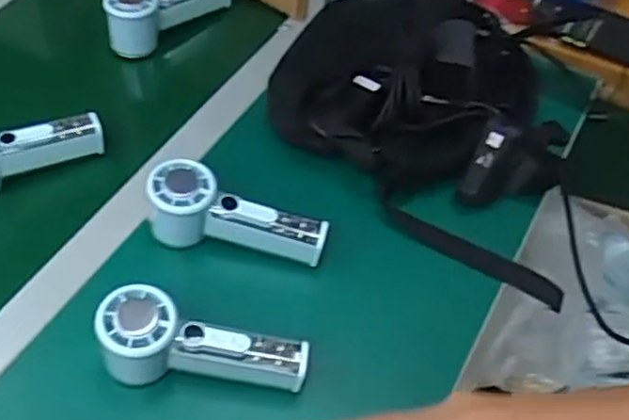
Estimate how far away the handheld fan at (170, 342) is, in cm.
50.6
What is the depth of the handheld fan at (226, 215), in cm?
57.9
